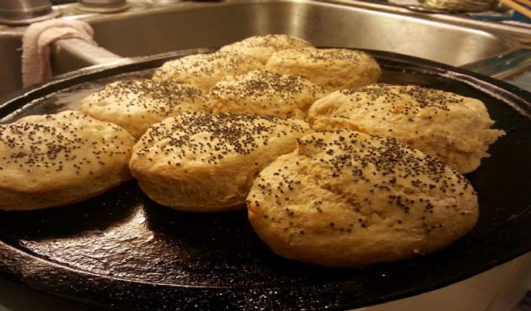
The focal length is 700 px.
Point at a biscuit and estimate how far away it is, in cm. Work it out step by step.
Location: (358, 201)
Edge pixels: (247, 201), (476, 202)
Span in pixels = √((476 − 247)² + (202 − 201)²) = 229 px
Real span ≈ 8.0 cm
Depth = focal length × real span / span in pixels = 700 × 8.0 / 229 = 24.5 cm
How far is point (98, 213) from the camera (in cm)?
26.5
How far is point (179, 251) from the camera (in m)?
0.248
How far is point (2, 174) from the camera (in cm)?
26.1
